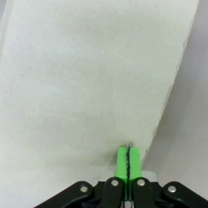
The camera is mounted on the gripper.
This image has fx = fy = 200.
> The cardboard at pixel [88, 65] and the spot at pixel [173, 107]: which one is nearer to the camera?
The cardboard at pixel [88, 65] is closest.
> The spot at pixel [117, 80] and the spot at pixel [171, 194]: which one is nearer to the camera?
The spot at pixel [171, 194] is closest.
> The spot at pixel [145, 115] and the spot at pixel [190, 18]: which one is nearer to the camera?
The spot at pixel [190, 18] is closest.
